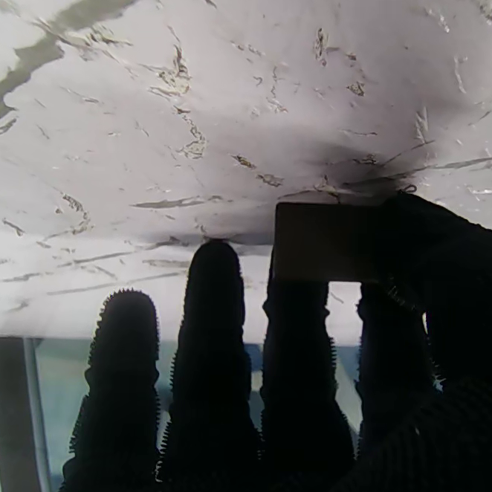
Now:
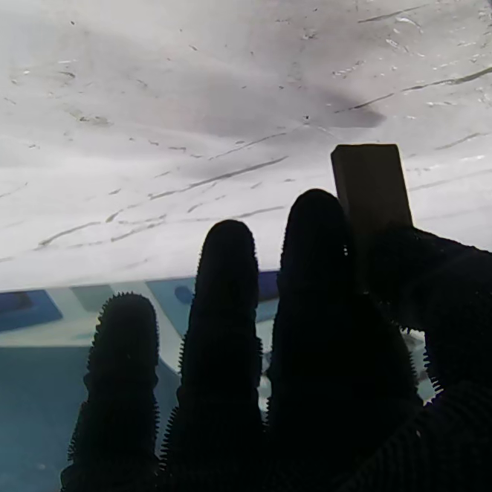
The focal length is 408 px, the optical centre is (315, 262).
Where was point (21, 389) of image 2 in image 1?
hidden
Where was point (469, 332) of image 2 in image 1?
on the gripper
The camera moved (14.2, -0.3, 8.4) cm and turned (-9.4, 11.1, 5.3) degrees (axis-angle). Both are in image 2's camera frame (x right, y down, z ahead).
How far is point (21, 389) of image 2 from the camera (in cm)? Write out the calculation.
Same point in image 1: hidden, so can't triangulate
Depth ≈ 44.7 cm
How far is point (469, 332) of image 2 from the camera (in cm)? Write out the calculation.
Same point in image 1: it moves with the camera, so can't triangulate
Depth ≈ 6.7 cm
